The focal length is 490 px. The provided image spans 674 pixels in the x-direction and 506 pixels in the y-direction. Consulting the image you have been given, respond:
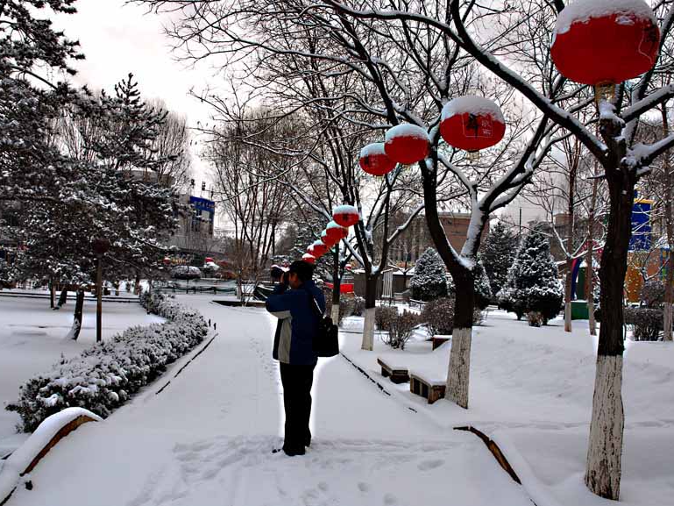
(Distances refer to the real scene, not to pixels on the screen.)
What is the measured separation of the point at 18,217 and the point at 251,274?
25.0m

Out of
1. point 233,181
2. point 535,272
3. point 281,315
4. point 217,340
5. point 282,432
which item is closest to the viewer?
point 281,315

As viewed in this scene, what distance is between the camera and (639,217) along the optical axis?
1741 centimetres

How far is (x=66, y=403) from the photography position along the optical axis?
6029mm

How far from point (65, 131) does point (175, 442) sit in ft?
75.3

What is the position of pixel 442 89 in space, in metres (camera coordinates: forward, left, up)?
(8.03, -1.74, 2.69)

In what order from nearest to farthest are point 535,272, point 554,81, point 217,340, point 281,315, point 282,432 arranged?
point 281,315
point 282,432
point 554,81
point 217,340
point 535,272

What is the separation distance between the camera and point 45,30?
9.99 metres

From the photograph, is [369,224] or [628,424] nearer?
[628,424]

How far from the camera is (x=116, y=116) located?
36.4 ft

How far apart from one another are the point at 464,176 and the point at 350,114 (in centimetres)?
615

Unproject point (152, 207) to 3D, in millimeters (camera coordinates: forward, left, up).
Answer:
(16282, 6149, 1522)

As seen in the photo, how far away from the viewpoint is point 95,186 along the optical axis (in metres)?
10.8

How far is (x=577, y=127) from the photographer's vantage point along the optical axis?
13.9ft

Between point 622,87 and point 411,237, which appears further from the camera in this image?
point 411,237

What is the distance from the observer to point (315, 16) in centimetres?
757

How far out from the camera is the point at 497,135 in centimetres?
512

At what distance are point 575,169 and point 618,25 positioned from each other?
1304 centimetres

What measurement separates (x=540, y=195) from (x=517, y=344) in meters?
6.45

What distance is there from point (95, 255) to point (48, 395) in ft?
32.2

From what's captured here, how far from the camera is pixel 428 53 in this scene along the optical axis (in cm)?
877

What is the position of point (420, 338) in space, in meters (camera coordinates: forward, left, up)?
(16.48, -2.82, -2.88)

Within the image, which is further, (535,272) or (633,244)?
(535,272)
